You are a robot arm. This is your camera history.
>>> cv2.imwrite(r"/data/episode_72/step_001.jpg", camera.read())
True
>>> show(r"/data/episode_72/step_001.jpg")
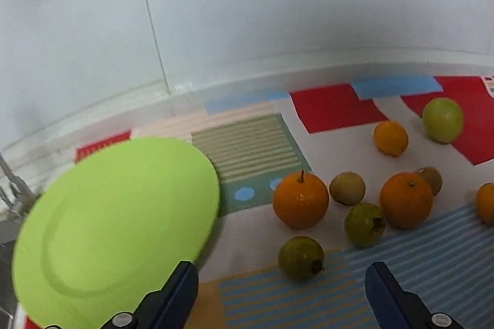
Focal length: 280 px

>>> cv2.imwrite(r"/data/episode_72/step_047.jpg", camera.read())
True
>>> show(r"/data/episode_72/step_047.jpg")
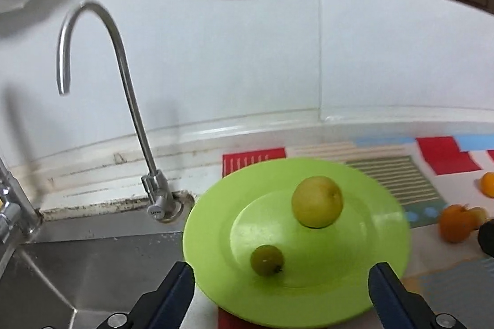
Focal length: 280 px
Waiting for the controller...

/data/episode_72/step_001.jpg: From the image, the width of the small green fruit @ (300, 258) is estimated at 2.8 centimetres.
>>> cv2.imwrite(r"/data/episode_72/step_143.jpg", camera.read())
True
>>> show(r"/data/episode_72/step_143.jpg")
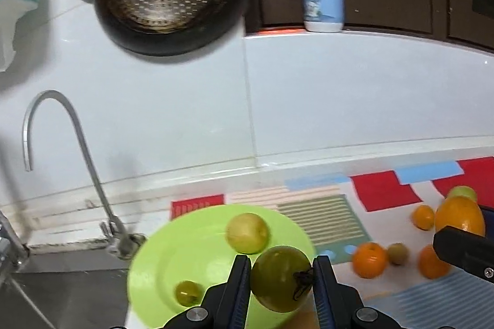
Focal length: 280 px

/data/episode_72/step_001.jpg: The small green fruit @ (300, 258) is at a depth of 15.8 centimetres.
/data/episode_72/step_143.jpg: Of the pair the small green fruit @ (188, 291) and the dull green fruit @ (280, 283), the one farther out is the small green fruit.
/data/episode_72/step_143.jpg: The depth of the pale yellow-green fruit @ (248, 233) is 30.8 centimetres.
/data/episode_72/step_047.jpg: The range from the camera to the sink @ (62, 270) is 26.4 centimetres.
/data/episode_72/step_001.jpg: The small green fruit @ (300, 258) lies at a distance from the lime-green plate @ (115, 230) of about 15.9 centimetres.
